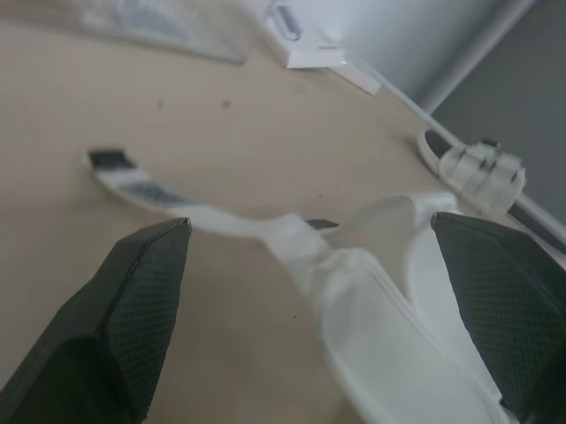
point x=132, y=269 range from camera (metres) = 0.068
point x=130, y=162 range from camera (metres) = 0.184
point x=463, y=231 range from camera (metres) = 0.088
point x=137, y=341 range from camera (metres) = 0.066
point x=520, y=240 range from camera (metres) = 0.075
point x=291, y=12 range from camera (metres) = 0.527
